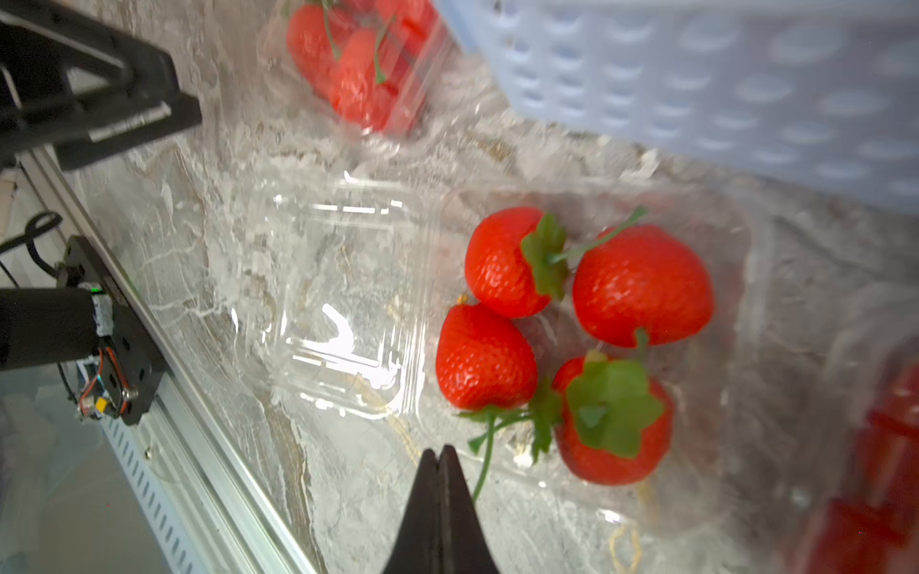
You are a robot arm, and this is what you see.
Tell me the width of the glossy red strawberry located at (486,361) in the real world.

39 millimetres

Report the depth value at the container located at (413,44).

135 millimetres

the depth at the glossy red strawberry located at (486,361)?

122 millimetres

